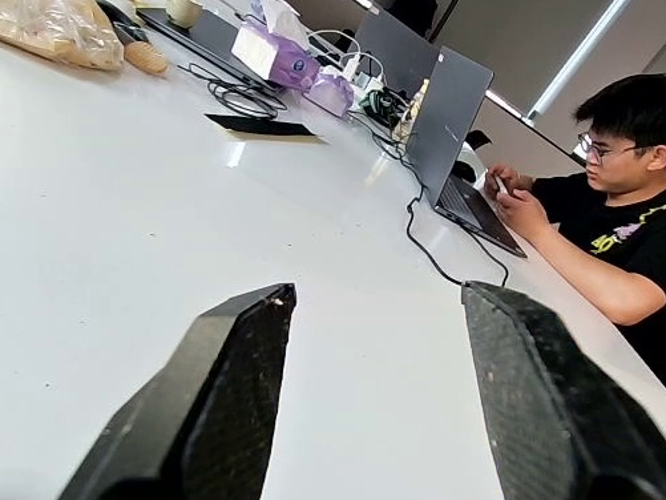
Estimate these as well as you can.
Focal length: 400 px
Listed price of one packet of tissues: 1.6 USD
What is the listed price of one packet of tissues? The listed price of one packet of tissues is 1.6 USD.
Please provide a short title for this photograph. Gripper View Across a Shared Worktable
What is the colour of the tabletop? The tabletop is white.
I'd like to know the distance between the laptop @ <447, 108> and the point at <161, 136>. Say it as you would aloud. fifty-two centimetres
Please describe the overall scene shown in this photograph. The photograph shows a tilted view across a table, with two dark gripper jaws in the foreground. A person wearing glasses is seated at the right near an open laptop, looking down at an object held in both hands. Cables, tissue packaging and other items are gathered towards the far side of the table.
